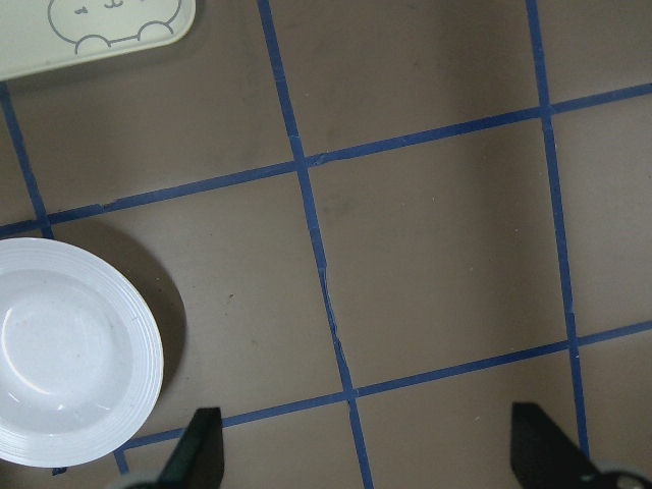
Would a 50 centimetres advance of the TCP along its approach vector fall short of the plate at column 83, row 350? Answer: no
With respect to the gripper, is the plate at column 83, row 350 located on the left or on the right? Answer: left
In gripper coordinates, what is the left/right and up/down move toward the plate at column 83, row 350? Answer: left 25.0 centimetres / down 7.8 centimetres
